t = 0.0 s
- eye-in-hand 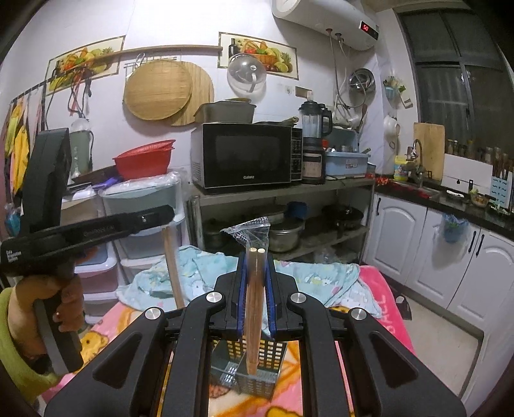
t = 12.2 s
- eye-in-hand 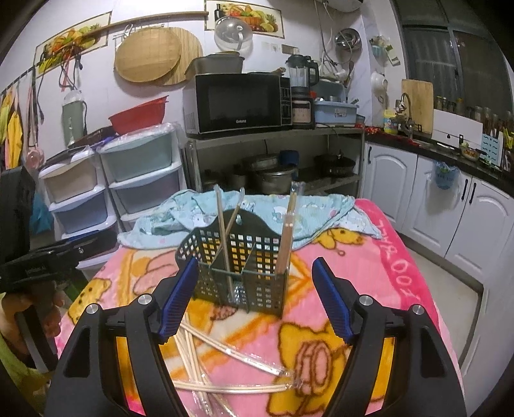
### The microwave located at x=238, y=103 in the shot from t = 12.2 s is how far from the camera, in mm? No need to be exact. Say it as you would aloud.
Seven hundred forty-eight millimetres.

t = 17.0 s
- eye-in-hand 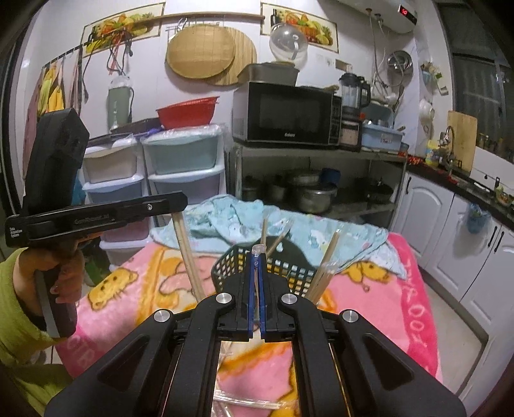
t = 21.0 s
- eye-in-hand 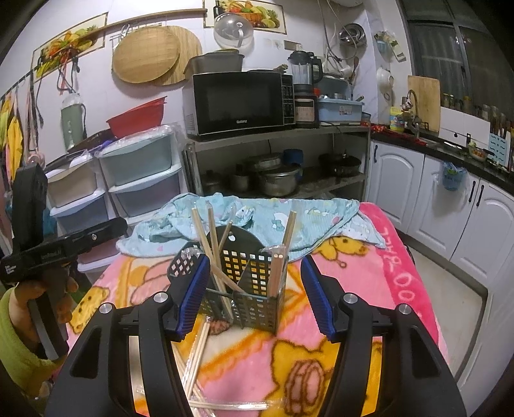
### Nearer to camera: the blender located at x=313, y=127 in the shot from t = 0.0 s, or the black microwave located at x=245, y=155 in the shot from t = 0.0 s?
The black microwave.

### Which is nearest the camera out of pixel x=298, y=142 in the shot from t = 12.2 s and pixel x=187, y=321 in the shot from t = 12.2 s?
Pixel x=187, y=321 in the shot from t = 12.2 s.

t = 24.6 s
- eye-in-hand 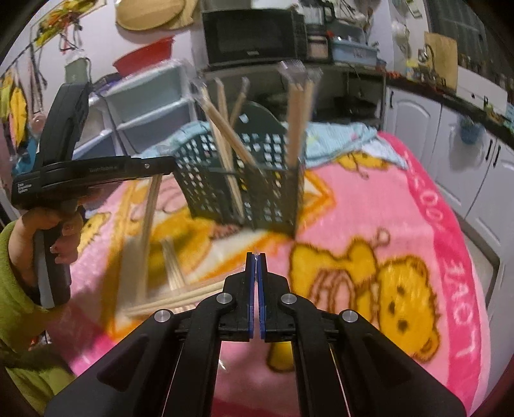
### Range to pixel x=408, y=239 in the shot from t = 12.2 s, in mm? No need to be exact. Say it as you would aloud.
One thousand ninety-three millimetres.

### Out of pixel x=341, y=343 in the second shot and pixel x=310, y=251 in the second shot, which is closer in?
Pixel x=341, y=343 in the second shot.

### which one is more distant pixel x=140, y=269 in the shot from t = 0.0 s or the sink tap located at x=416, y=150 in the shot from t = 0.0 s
The sink tap located at x=416, y=150 in the shot from t = 0.0 s.

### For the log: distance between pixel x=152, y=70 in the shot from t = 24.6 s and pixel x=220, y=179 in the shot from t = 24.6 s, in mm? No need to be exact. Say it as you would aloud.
Six hundred forty-six millimetres.

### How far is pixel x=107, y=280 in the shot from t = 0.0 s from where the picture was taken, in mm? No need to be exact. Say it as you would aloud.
Seven hundred eight millimetres.

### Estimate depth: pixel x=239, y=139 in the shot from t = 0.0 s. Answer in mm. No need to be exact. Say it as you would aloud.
Seven hundred forty-eight millimetres.

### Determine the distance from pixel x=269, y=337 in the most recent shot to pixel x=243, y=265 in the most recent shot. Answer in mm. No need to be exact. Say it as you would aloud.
One hundred seventy-nine millimetres.

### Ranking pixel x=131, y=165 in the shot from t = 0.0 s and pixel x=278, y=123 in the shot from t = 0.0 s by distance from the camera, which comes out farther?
Pixel x=278, y=123 in the shot from t = 0.0 s.

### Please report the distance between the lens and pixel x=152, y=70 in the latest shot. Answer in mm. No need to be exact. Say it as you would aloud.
Five hundred eighteen millimetres.

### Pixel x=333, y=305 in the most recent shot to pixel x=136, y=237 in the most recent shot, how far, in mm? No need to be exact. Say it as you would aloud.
Three hundred twenty-six millimetres.

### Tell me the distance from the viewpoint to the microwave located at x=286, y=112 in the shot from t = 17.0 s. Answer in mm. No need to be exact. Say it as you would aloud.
Seven hundred forty-seven millimetres.

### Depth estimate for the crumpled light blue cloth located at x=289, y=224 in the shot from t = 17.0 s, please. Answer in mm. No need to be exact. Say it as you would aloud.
Five hundred seventy-four millimetres.

